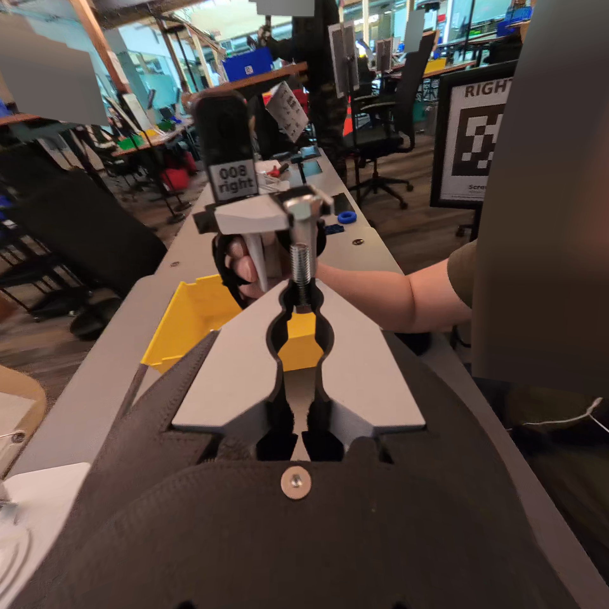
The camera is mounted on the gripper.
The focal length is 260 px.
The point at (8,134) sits 63 inches from the camera.
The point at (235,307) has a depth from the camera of 23 inches.
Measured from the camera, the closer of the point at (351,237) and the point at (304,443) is the point at (304,443).
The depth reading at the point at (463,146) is 25 inches.
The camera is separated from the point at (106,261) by 35 inches.
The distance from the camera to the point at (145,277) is 32 inches.
